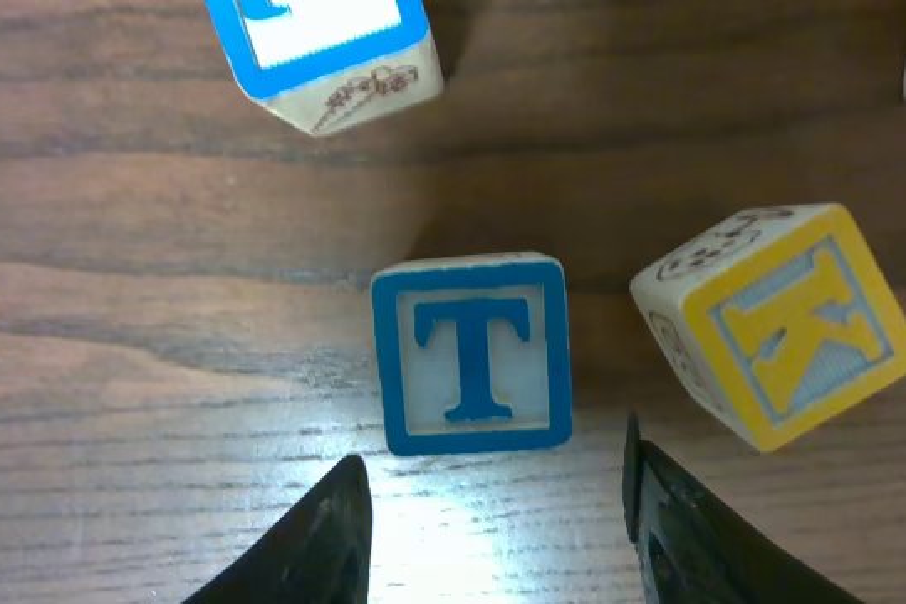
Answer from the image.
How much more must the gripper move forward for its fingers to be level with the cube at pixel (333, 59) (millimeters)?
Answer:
15 mm in the pointing direction.
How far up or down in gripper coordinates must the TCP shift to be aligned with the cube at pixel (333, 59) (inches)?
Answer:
It's 2.8 in up.
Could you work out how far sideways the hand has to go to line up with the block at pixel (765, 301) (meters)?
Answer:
I'd say 0.043 m right.
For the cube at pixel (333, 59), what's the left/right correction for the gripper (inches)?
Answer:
Should be 0.9 in left.
